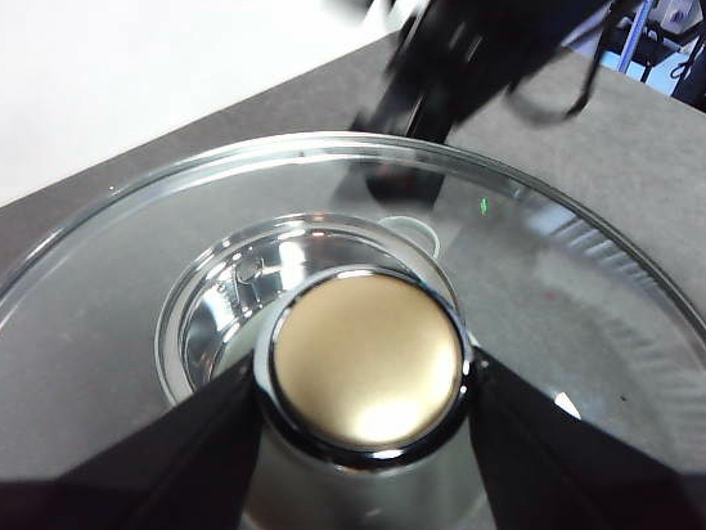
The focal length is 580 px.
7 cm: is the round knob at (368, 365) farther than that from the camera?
Yes.

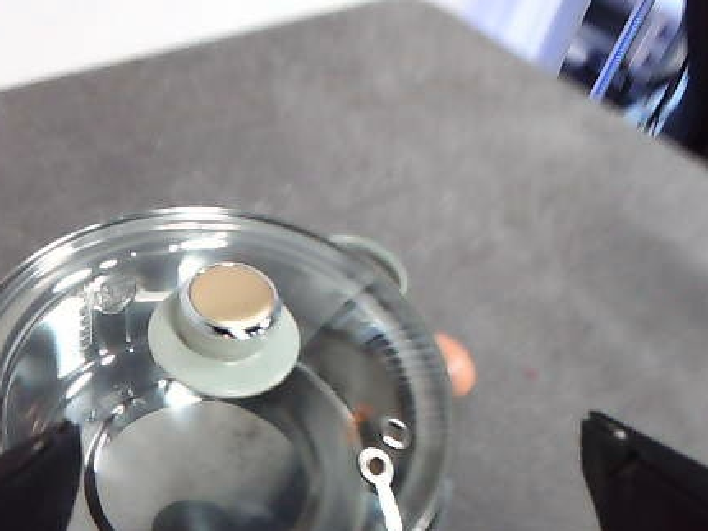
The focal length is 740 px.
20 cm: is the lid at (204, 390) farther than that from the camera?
Yes.

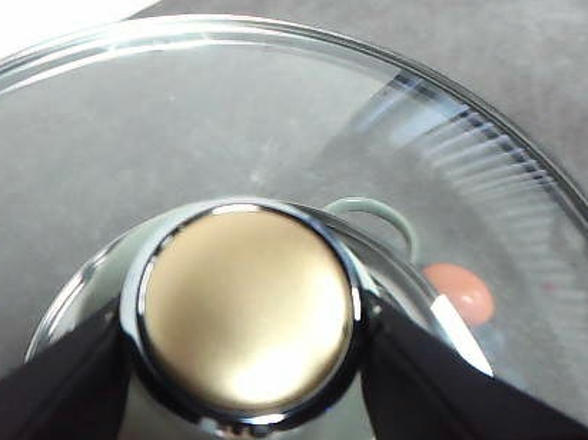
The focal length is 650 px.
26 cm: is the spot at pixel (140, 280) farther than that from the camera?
No.

